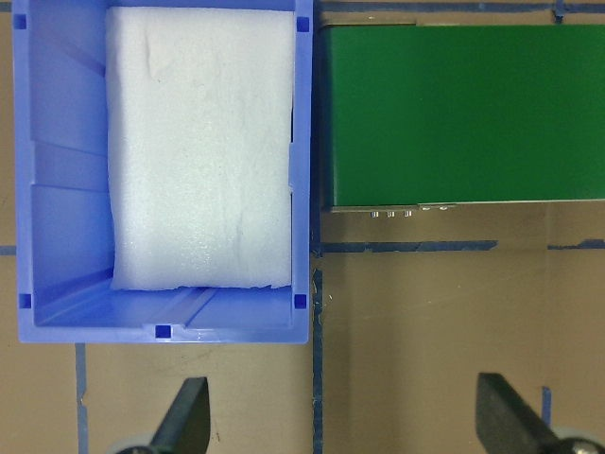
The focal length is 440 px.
[INFO] the foam left or right of hand: left
[INFO] gripper advance to level with the foam: 262 mm
